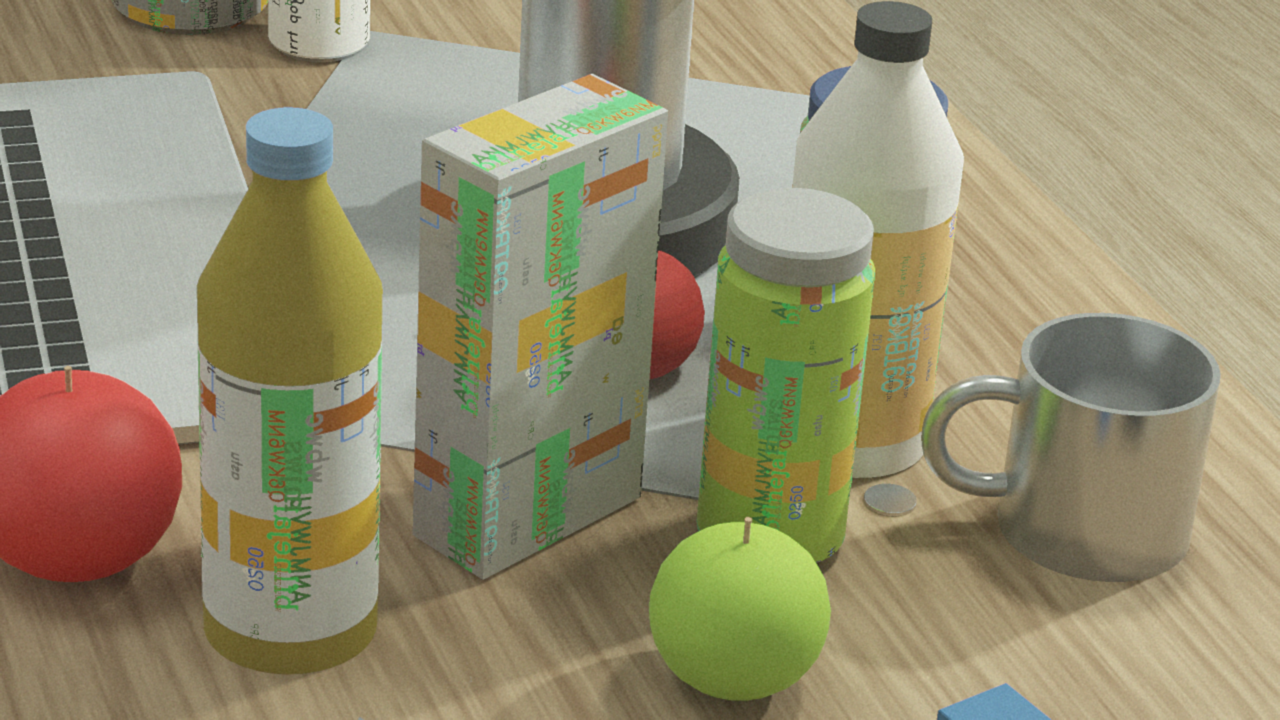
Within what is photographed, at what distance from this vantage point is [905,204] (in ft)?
3.897

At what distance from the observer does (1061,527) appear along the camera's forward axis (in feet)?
3.917

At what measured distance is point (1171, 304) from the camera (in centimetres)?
290.8

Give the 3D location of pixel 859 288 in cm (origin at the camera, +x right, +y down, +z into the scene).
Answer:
(8.3, -2.7, 113.1)

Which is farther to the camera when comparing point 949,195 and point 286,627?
point 949,195

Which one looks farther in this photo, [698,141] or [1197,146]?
[1197,146]

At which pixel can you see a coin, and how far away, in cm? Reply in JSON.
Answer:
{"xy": [890, 499], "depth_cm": 123.9}

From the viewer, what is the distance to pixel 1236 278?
9.715 ft

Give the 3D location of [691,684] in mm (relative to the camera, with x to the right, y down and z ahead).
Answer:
(19, 120, 1105)

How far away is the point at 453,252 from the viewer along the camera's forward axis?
1.115m

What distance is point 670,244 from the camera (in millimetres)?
1366

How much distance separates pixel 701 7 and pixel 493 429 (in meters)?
0.571

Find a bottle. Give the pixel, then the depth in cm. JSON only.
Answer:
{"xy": [289, 414], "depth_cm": 105.8}

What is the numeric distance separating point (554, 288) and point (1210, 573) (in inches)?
11.70

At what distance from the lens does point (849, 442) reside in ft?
3.836

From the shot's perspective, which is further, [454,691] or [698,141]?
[698,141]

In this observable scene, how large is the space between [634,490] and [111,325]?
9.83 inches

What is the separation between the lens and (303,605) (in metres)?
1.102

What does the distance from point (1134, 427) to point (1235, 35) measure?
7.840ft
